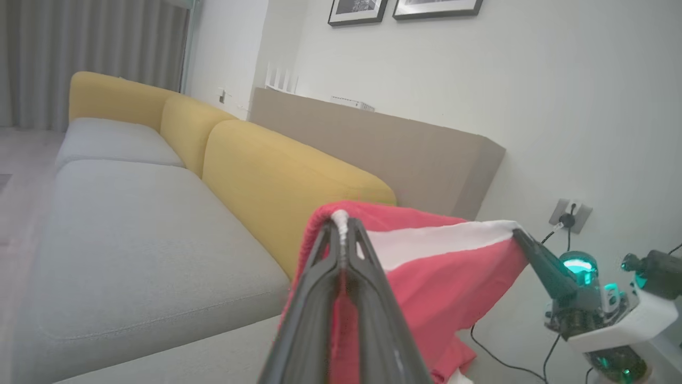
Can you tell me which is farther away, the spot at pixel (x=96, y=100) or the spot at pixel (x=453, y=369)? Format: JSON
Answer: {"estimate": "spot at pixel (x=96, y=100)"}
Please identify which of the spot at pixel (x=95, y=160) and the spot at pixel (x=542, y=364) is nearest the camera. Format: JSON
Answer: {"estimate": "spot at pixel (x=542, y=364)"}
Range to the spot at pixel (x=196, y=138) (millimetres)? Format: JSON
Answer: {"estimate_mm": 1524}
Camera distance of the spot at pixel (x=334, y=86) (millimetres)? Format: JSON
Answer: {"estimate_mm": 1586}
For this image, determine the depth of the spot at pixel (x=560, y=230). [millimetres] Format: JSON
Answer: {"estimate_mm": 826}
